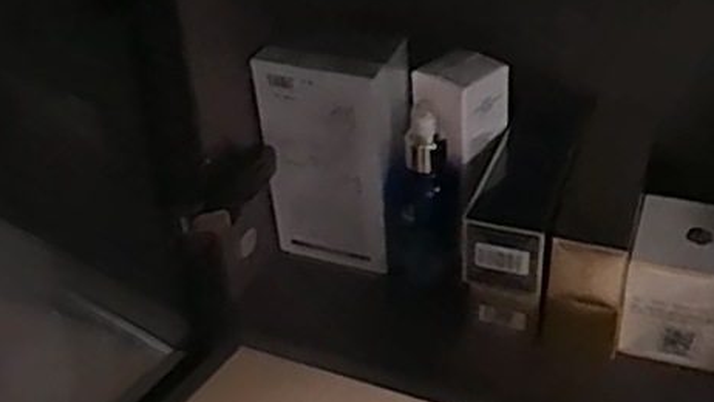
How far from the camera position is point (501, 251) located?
0.555 m

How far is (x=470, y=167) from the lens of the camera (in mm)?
623

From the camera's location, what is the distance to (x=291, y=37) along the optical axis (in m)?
0.616

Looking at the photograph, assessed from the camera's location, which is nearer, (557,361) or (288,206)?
(557,361)

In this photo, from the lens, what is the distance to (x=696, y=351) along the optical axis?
55.0cm

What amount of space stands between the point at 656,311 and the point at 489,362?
0.118 metres

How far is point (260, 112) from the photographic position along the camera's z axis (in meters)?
0.617

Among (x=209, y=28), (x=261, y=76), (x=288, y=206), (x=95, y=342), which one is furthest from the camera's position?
(x=95, y=342)

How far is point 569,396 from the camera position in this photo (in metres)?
0.590

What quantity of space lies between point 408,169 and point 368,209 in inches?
2.17

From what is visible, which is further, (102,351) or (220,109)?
(102,351)

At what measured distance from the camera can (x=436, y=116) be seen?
1.922 ft

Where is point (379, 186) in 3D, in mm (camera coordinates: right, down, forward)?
(16, -11, 619)

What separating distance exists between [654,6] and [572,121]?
107 mm

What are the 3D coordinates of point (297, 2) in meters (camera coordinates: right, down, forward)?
(-0.040, -0.135, 0.591)

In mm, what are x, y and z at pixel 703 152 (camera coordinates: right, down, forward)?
(244, -34, 598)

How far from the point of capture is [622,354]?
22.64 inches

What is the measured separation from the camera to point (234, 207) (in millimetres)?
584

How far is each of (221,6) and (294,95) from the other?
0.084 metres

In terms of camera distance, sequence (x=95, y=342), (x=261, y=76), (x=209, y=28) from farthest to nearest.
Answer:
1. (x=95, y=342)
2. (x=261, y=76)
3. (x=209, y=28)

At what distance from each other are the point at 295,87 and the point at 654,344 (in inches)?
11.50

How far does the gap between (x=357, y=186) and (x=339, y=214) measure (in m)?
0.032

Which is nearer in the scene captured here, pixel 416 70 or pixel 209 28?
pixel 209 28
